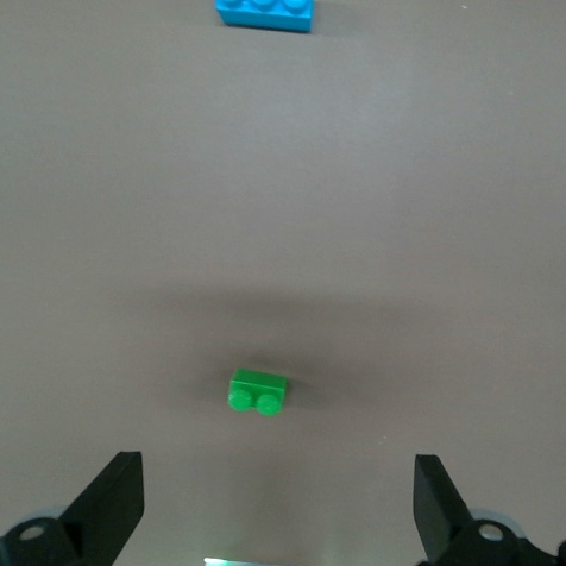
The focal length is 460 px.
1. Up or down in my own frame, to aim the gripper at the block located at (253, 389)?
down
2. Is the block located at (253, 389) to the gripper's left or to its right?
left
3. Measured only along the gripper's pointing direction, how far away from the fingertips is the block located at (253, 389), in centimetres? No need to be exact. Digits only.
36
